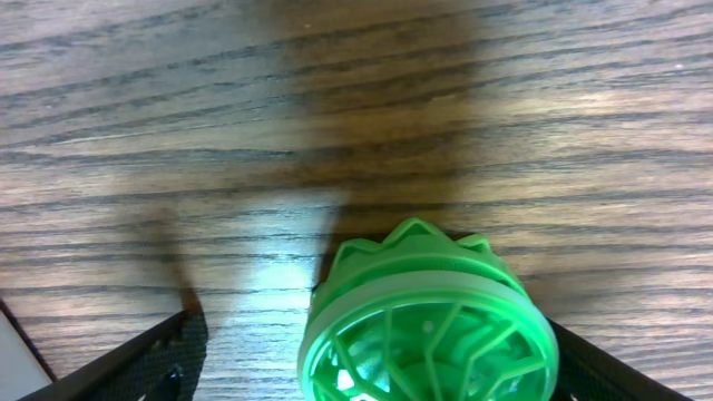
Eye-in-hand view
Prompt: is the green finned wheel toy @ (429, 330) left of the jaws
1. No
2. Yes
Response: 1. No

